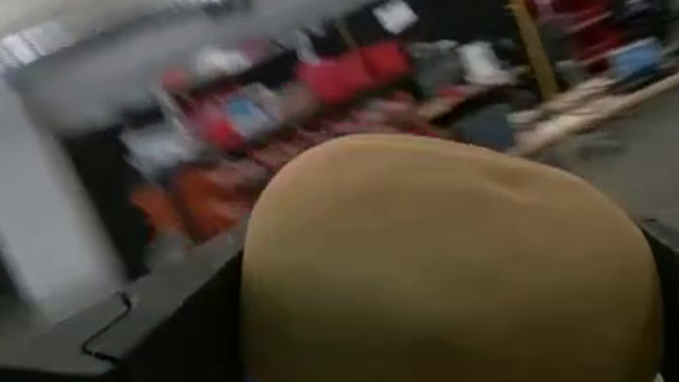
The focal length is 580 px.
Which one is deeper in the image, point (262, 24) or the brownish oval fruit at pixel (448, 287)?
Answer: Point (262, 24)
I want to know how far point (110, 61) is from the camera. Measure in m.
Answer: 4.305 metres
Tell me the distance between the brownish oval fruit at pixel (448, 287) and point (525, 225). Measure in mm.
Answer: 16 millimetres
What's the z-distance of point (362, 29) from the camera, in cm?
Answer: 434.1 centimetres
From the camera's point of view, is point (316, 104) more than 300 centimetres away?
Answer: No
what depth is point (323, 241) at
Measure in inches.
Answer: 3.5 inches
